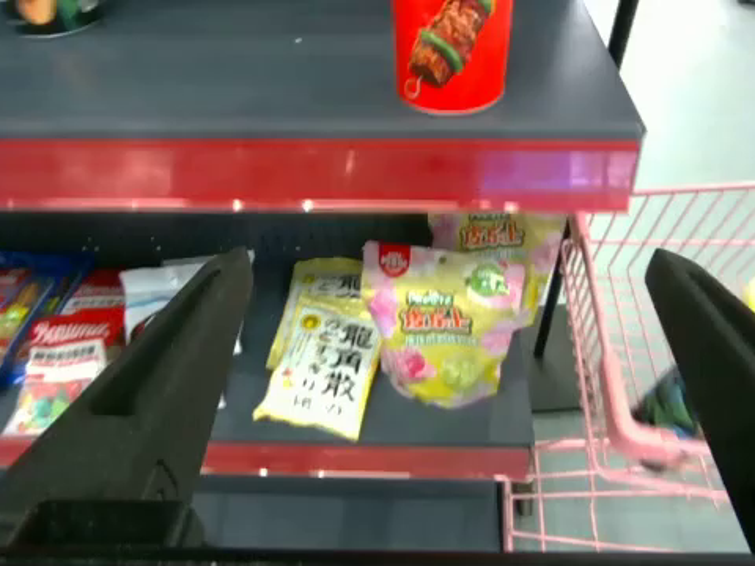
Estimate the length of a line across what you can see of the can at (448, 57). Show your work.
Physical size ~ 6.2 cm
Edge pixels: (395, 57), (507, 57)
Size in pixels = 507 - 395 = 112 px
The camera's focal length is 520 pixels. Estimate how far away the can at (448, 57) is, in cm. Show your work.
Distance = focal length * physical size / size in pixels = 520 * 6.2 / 112 = 28.8 cm
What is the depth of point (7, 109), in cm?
32.0
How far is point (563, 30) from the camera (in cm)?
38.4
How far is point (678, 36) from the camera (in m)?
2.41
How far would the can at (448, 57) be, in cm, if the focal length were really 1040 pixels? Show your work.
Distance = focal length * physical size / size in pixels = 1040 * 6.2 / 112 = 57.6 cm
